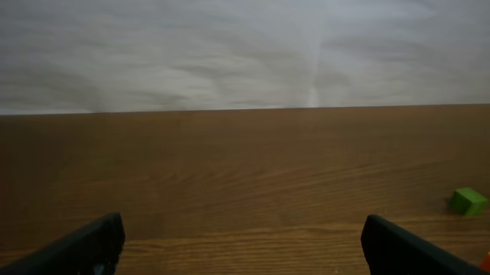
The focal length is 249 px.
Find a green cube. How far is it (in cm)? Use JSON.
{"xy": [467, 200], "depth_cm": 33.4}
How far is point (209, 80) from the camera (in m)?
0.62
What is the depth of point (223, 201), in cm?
35.8
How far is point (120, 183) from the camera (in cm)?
39.1
